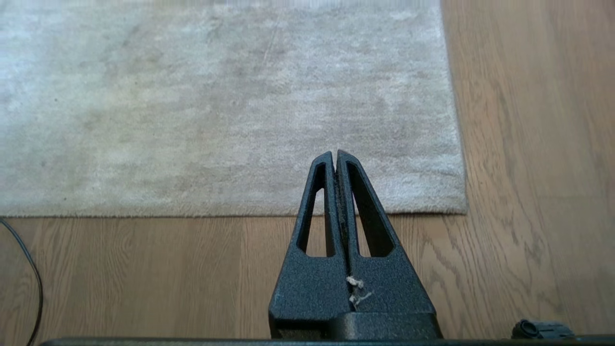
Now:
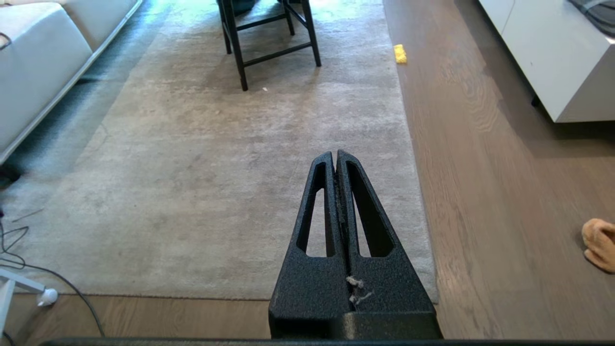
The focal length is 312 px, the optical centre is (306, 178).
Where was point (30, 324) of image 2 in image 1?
out of view
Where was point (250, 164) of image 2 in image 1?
[209, 34]
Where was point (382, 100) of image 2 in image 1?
out of view
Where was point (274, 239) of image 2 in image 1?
[246, 136]
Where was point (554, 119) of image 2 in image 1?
out of view
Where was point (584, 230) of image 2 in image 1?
out of view
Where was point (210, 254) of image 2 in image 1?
[162, 160]
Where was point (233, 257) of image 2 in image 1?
[192, 162]
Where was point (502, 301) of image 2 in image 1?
[552, 209]
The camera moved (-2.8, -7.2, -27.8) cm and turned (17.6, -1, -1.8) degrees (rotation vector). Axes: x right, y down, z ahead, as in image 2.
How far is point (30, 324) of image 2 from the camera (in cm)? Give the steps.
In image 1: out of view, so can't triangulate
Estimated depth: about 95.8 cm
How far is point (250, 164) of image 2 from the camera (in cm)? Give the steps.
In image 1: (209, 34)
Lens distortion: small
With the camera's turn undone = (209, 34) rotated by (-17.6, 1, 1.8) degrees = (226, 137)
Parallax in y = 137 - 164 = -27 px
Pixels from centre = 137 - 178 = -41 px
Depth = (focal length * move down - pixels from centre * move ahead) / parallax = (312 * (-7.2) - (-41) * (-27.8)) / (-27) = (-2246.4 - 1139.8) / (-27) = -3386.2 / (-27) = 125.4 cm
